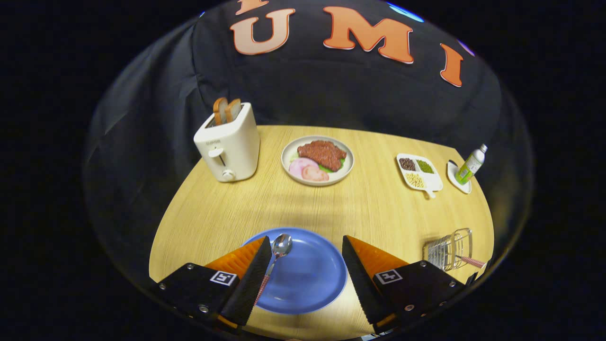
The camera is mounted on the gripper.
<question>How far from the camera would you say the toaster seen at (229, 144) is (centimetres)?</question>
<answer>Approximately 30 cm.</answer>
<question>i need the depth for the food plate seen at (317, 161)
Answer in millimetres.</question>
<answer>Estimated at 425 mm.</answer>
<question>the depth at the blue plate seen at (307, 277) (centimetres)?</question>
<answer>About 22 cm from the camera.</answer>
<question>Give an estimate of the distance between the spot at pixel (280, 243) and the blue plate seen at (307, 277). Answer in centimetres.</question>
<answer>Close to 9 cm.</answer>
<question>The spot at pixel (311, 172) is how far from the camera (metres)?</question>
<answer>Approximately 0.40 m.</answer>
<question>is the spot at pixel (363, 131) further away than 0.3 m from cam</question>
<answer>yep</answer>
